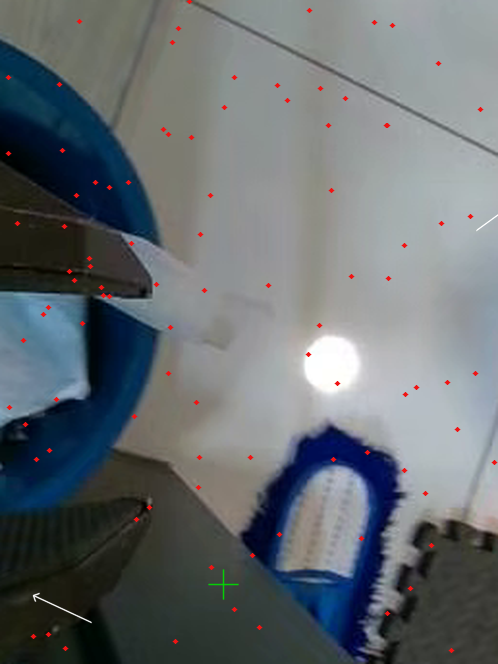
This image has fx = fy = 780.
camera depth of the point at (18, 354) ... 45.1 cm.
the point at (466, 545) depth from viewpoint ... 85.9 cm.
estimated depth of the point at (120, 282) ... 10.0 cm.
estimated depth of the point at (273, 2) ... 73.4 cm.
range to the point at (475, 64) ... 82.0 cm.
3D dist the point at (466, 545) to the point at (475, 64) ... 51.1 cm.
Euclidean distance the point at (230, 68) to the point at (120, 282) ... 67.0 cm.
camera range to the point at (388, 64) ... 78.5 cm.
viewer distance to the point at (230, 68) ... 72.5 cm.
